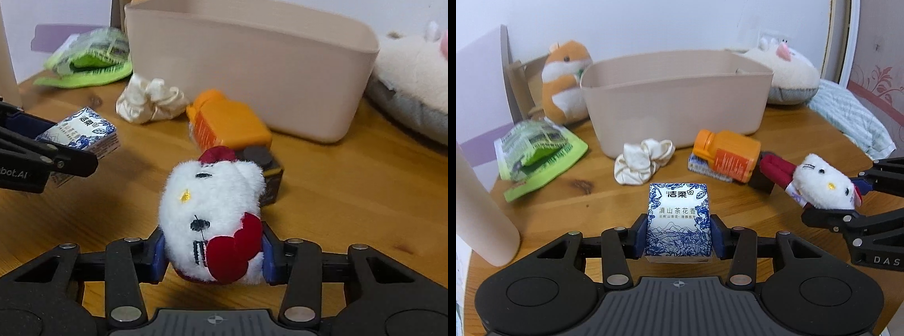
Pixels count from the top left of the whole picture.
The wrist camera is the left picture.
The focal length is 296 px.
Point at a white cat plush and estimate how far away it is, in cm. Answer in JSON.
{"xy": [212, 215], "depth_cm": 11.3}
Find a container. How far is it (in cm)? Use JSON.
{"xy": [248, 61], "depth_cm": 27.6}
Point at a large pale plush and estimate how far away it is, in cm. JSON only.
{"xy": [445, 89], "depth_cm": 26.4}
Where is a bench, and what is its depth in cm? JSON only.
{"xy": [354, 200], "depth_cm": 25.3}
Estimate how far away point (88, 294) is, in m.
0.167
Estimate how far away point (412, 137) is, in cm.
34.7
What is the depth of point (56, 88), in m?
0.397
